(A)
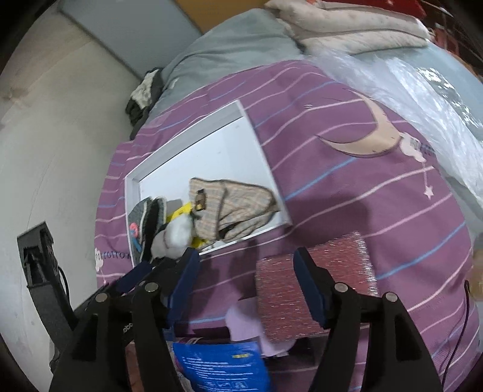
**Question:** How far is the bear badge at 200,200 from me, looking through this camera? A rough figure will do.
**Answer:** Approximately 23 cm.

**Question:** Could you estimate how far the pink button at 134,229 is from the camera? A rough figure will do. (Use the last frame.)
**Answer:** I'd estimate 24 cm.

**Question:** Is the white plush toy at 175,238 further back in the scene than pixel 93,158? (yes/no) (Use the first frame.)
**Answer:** No.

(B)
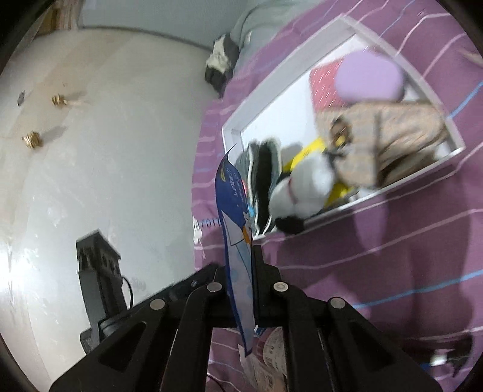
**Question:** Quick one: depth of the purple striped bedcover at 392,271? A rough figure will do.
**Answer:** 9 cm.

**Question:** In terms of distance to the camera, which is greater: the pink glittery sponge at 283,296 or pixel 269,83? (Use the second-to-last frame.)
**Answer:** Pixel 269,83 is further.

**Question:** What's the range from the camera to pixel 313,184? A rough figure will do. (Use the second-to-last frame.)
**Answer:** 20 cm.

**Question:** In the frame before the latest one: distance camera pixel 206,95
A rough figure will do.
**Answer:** 35 cm or so.

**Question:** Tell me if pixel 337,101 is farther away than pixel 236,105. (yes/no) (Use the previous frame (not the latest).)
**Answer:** No.

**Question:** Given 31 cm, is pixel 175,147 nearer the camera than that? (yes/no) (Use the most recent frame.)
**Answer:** No.

